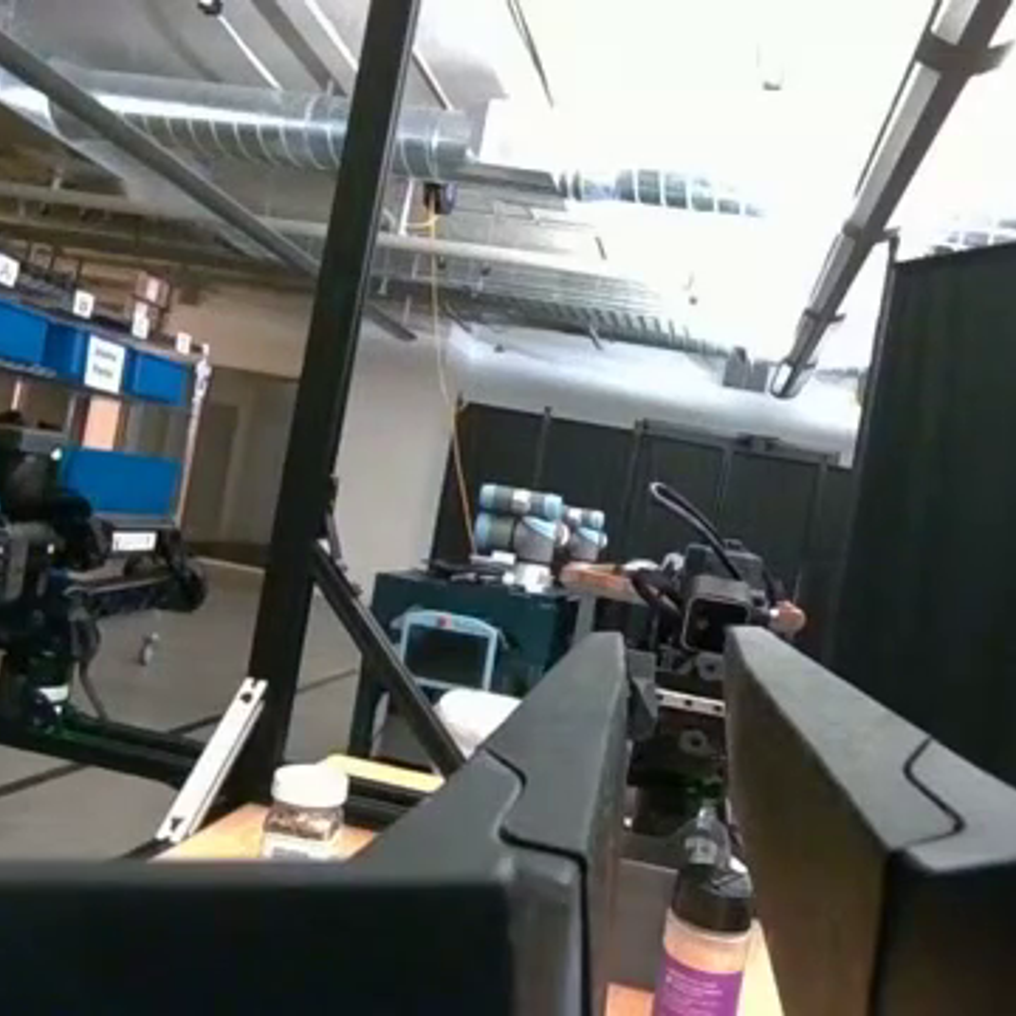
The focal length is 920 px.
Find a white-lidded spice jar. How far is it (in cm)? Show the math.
Position in the image: (309, 791)
Opposite edges: (269, 812), (342, 812)
Apparent size = 342 - 269 = 73 px
True size ≈ 4.4 cm
Depth = focal length * true size / apparent size = 920 * 4.4 / 73 = 55.5 cm
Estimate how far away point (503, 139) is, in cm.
400.1
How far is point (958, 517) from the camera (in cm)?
152.4
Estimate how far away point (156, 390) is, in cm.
407.8
